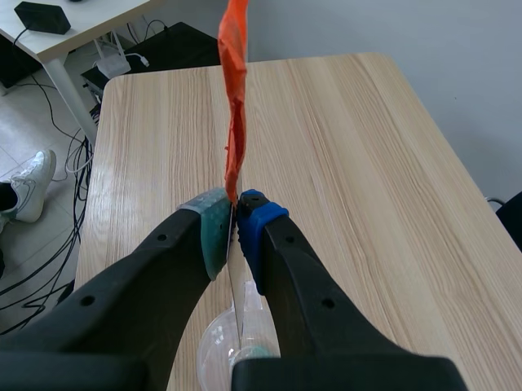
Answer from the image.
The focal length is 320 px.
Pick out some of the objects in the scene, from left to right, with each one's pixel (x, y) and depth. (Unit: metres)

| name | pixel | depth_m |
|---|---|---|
| white sneaker | [30, 186] | 1.306 |
| black power adapter | [43, 18] | 0.716 |
| white desk | [89, 19] | 0.783 |
| clear plastic cup | [218, 347] | 0.331 |

